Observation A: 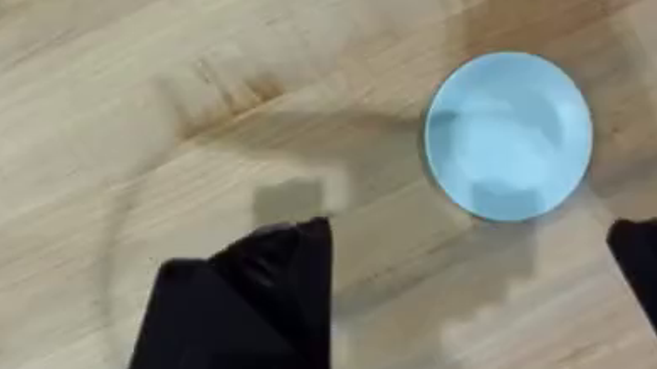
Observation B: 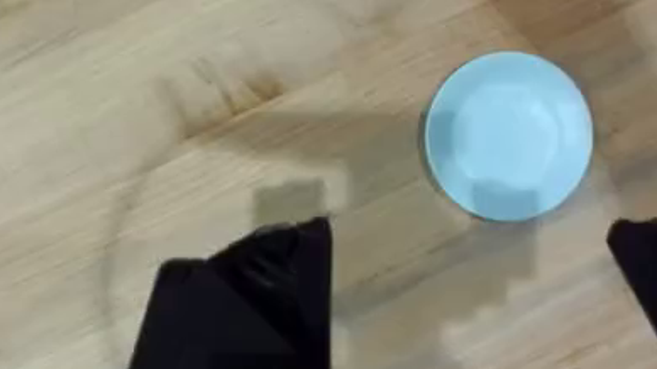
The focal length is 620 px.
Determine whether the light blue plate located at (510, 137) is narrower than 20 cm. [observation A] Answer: Yes.
